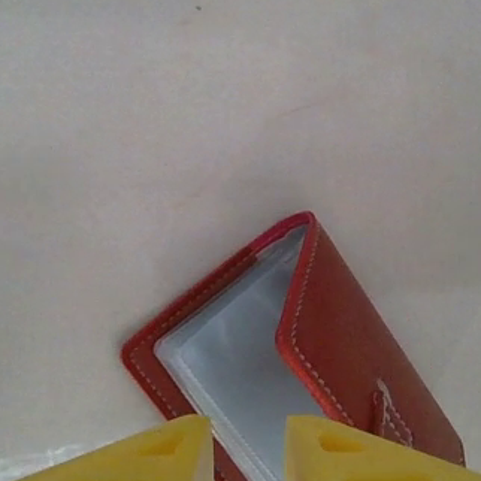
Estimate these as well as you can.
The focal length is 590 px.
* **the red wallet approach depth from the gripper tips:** 5.6 cm
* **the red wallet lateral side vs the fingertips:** right
